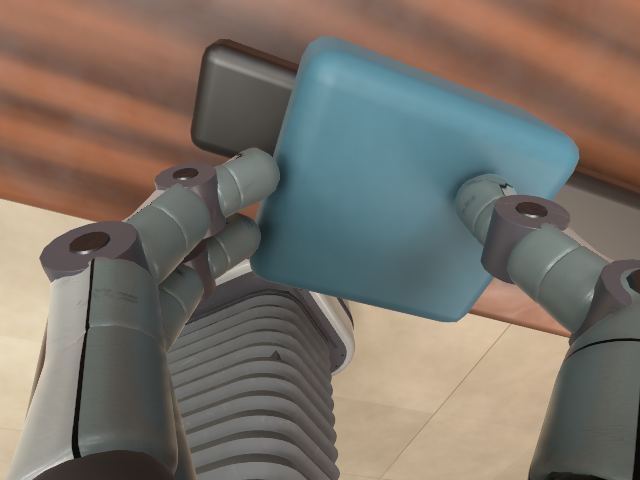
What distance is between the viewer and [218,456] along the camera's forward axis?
618 mm

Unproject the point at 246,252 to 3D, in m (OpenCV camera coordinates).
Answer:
(-0.024, 0.004, 0.128)

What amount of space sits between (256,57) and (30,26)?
0.12 metres

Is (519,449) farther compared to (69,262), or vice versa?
(519,449)

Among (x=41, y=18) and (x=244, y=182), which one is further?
(x=41, y=18)

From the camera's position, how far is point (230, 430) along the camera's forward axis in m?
0.65

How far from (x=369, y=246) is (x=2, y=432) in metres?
2.20

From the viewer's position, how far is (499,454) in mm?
1900

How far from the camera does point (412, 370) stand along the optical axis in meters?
1.51

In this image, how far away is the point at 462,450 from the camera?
1867 millimetres

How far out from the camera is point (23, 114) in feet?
0.70

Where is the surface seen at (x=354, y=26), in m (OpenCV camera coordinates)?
(0.018, -0.109, 0.196)

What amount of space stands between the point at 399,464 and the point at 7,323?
5.867 feet

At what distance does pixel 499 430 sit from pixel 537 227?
2055mm

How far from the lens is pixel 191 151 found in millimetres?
229

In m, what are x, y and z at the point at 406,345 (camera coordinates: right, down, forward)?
(0.322, 0.393, 1.433)

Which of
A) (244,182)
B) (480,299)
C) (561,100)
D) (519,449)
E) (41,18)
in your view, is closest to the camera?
(244,182)

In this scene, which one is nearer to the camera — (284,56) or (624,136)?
(284,56)

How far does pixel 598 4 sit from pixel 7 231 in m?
1.38

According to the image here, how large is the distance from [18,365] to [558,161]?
182.3 cm

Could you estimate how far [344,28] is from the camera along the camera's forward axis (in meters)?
0.20

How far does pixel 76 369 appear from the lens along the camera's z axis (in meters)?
0.05

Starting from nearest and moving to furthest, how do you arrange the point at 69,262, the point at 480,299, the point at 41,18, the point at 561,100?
1. the point at 69,262
2. the point at 41,18
3. the point at 561,100
4. the point at 480,299
